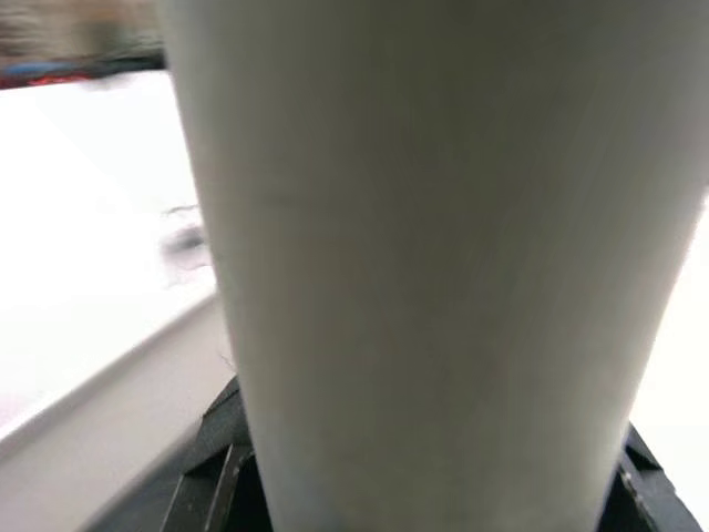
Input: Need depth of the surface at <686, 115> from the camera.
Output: 4.7 centimeters
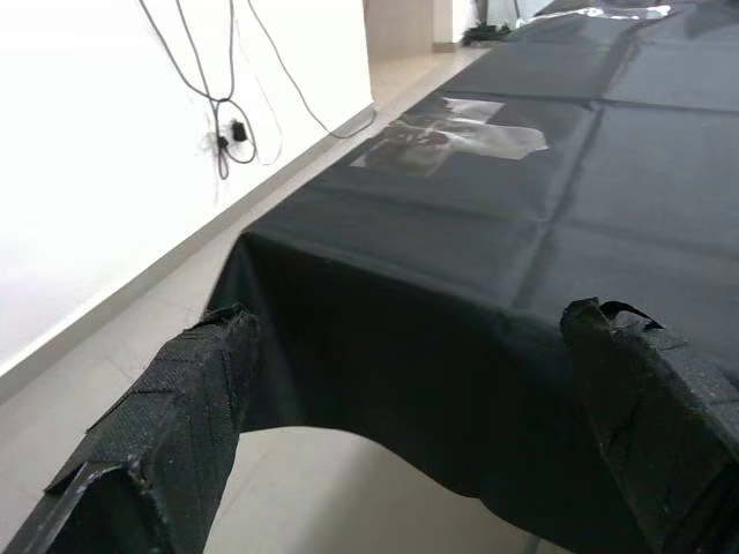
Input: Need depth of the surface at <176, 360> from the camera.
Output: 7.6 centimeters
